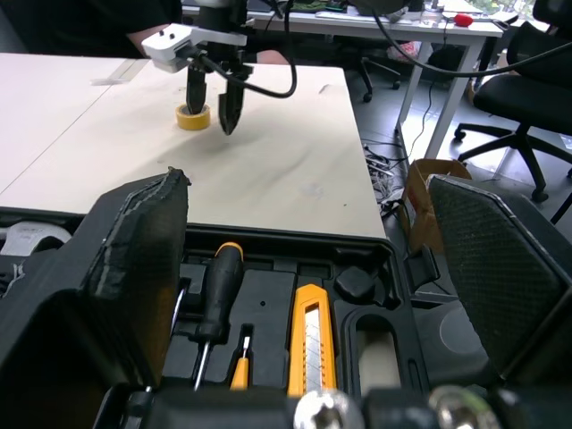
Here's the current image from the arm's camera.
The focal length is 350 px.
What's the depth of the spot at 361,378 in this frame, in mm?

227 mm

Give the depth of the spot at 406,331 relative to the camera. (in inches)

9.2 in

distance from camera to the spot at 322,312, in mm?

242 mm

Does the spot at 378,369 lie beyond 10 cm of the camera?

yes

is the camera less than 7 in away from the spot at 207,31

no

